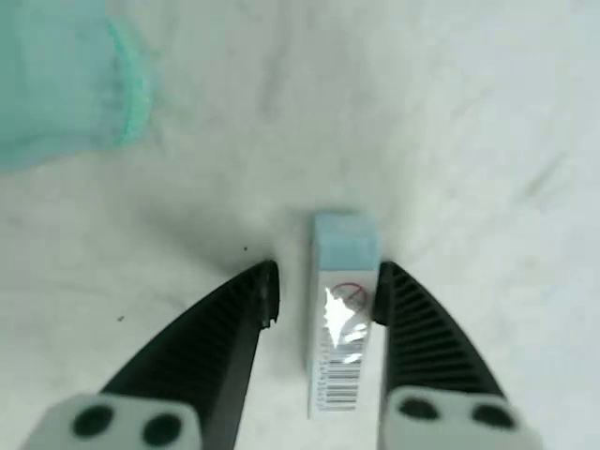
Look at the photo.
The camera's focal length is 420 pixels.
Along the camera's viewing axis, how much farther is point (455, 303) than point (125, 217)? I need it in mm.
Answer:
Depth-wise, point (455, 303) exceeds point (125, 217) by 20 millimetres.
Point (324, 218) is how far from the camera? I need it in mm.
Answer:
In camera coordinates, point (324, 218) has a depth of 131 millimetres.
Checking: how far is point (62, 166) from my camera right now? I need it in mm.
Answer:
From the viewpoint of this photo, point (62, 166) is 124 millimetres away.
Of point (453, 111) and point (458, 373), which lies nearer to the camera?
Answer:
Between point (453, 111) and point (458, 373), the one closer to the camera is point (458, 373).
